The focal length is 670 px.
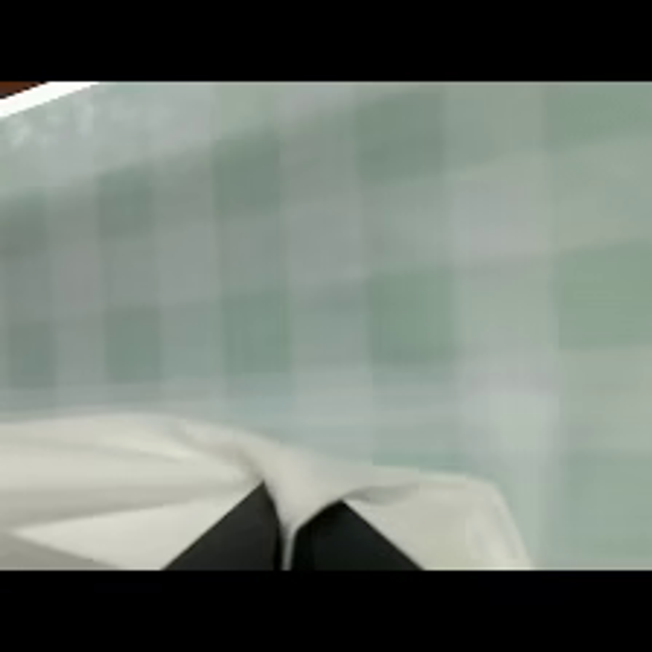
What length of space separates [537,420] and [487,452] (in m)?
0.025

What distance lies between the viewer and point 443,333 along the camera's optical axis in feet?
0.949

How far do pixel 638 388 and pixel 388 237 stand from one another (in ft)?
0.391

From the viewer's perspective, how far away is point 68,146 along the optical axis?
1.289ft

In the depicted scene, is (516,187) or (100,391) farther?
(100,391)

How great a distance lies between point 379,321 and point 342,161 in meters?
0.077

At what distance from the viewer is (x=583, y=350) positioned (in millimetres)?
263

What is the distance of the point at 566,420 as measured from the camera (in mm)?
267

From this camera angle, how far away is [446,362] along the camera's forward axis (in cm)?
28.9

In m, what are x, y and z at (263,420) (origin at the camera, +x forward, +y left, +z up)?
(0.334, 0.010, -0.029)

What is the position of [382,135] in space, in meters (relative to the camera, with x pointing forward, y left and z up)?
(0.301, -0.045, 0.102)

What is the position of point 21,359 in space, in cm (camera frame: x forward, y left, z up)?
(41.4, 16.2, 0.2)

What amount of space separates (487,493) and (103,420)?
0.216 metres

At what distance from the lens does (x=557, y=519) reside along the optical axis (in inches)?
10.64

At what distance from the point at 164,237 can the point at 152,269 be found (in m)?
0.019

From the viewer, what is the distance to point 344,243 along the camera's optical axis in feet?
1.018

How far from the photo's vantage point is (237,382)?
34.0cm

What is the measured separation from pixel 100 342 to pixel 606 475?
26.7 cm

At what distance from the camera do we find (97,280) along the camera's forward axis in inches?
15.07

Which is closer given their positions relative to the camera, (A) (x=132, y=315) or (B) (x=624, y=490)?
(B) (x=624, y=490)

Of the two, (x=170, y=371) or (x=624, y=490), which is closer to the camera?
(x=624, y=490)
